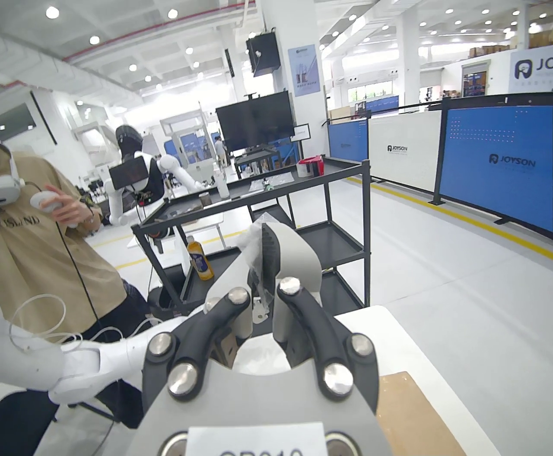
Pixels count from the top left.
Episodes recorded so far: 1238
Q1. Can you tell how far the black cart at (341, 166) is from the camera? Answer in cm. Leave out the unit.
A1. 74.9

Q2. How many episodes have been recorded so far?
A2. 1238 episodes

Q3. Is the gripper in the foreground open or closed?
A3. The gripper appears to be mostly closed, with only a narrow gap between its fingers.

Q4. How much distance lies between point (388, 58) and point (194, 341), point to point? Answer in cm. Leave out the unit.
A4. 646.9

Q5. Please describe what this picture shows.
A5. The picture shows a bright indoor workspace seen from above a robotic gripper, with a person in a tan top at the left, another robot behind, a dark shelved cart in the middle, and blue and white partition panels at the right.

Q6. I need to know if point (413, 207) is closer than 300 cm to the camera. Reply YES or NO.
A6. YES

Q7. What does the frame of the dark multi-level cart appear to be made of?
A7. Black-coated metal

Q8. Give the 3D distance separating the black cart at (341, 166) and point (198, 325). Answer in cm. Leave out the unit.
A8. 76.9

